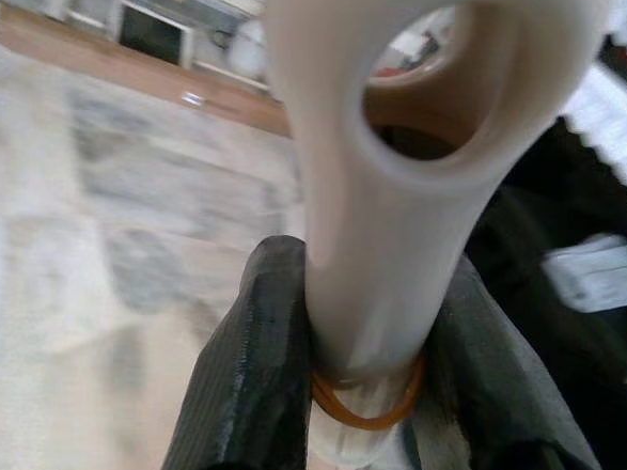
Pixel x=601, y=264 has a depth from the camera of 36 inches.
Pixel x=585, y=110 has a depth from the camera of 40 inches.
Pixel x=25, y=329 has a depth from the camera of 31 inches.
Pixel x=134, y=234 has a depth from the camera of 38 inches.
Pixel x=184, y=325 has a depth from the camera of 35 inches.
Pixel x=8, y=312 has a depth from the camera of 31 inches.
